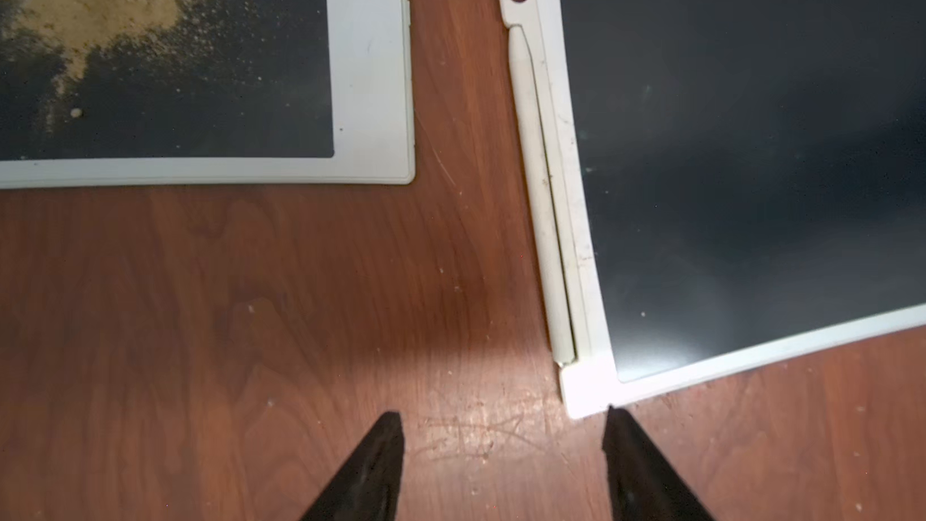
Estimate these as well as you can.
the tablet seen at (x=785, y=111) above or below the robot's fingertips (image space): above
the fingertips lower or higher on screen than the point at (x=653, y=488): higher
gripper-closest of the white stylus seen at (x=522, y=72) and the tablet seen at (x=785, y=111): white stylus
